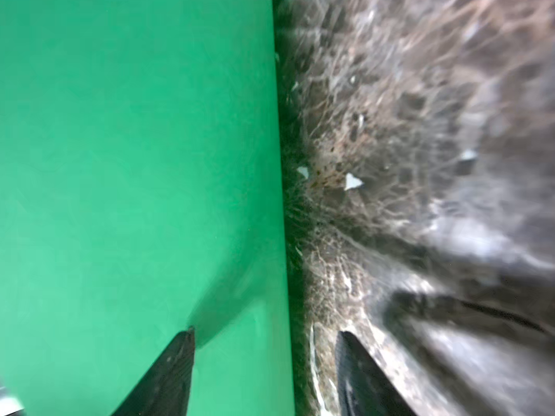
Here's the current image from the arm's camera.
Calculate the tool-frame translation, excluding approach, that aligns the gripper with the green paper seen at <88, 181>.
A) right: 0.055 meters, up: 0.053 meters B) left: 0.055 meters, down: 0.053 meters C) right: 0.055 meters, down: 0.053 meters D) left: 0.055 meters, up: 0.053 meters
D
